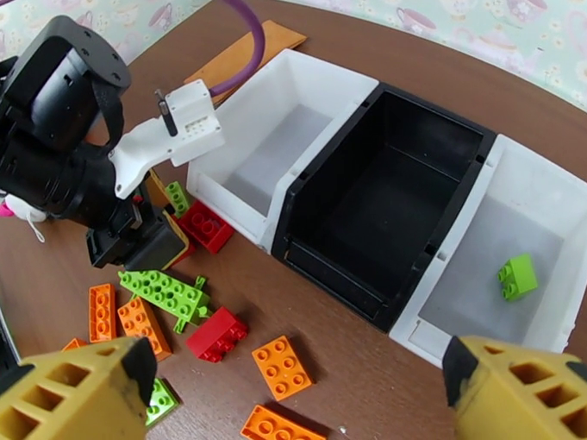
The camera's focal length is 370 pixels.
- the orange brick near (285,377) forward separation from the gripper tips along the tool axis (mm): 100
- distance from fingertips to the green brick near (183,300) (mm): 254
- fingertip-to-orange brick near (285,377) lateral offset (mm): left 20
- fingers-to-orange brick near (285,377) vertical offset, gripper frame (mm): down 170
